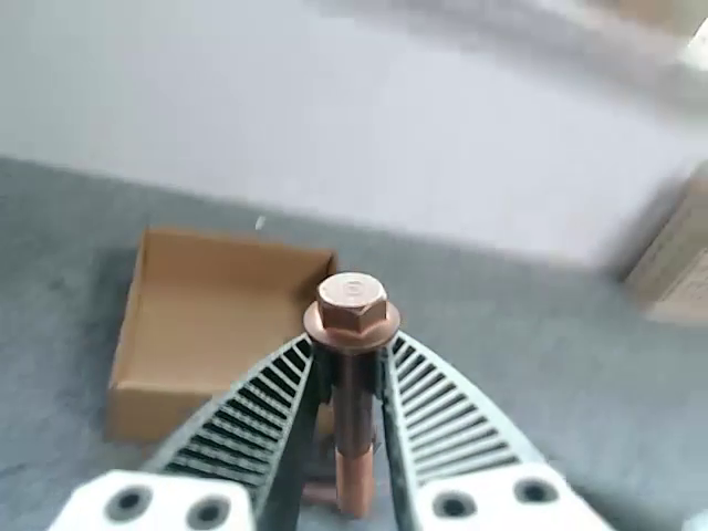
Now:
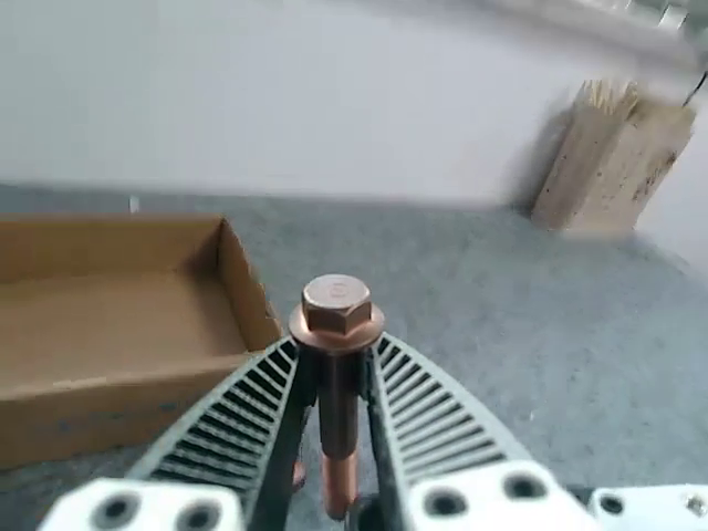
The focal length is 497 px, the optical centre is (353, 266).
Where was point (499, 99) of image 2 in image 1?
[608, 173]
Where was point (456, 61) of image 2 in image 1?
[570, 135]
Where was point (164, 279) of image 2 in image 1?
[276, 297]
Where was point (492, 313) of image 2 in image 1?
[561, 381]
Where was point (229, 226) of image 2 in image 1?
[337, 259]
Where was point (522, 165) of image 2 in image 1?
[622, 237]
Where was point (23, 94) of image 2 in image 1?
[193, 124]
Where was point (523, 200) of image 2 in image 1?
[617, 272]
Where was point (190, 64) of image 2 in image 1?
[329, 115]
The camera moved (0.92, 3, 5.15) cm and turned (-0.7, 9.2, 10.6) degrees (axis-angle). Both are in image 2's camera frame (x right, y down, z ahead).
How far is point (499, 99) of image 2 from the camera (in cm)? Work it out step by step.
In image 1: (608, 173)
Lens distortion: small
Without the rotation = (608, 173) rotated by (0.7, -9.2, -10.6) degrees = (495, 137)
Disparity in y = 137 - 99 = 38 px
Pixels from centre = 137 - 266 = -129 px
Depth = (focal length × move down - pixels from centre × move ahead) / disparity = (497 × 3 - (-129) × 5.15) / 38 = (1491 - (-664.35)) / 38 = 2155.35 / 38 = 56.7 cm
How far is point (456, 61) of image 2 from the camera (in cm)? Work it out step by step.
In image 1: (570, 135)
Lens distortion: small
Without the rotation = (570, 135) rotated by (0.7, -9.2, -10.6) degrees = (455, 106)
Disparity in y = 106 - 61 = 45 px
Pixels from centre = 106 - 266 = -160 px
Depth = (focal length × move down - pixels from centre × move ahead) / disparity = (497 × 3 - (-160) × 5.15) / 45 = (1491 - (-824)) / 45 = 2315 / 45 = 51.4 cm
